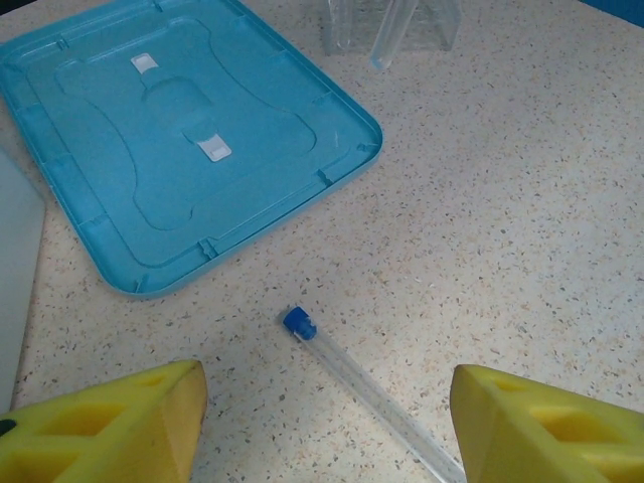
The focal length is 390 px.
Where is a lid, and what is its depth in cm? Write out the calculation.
Position in the image: (181, 151)
Edge pixels: (50, 188), (294, 48)
Size in the image = sqrt((294 - 50)**2 + (188 - 48)**2) = 281 px
Real size ~ 25.3 cm
Depth = focal length * real size / size in the image = 390 * 25.3 / 281 = 35.1 cm
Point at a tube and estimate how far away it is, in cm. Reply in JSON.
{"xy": [367, 394], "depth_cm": 23.9}
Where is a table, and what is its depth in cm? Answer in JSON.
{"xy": [523, 201], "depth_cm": 31.4}
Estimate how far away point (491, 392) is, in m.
0.074
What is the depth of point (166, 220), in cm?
29.7
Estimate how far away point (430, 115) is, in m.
0.361
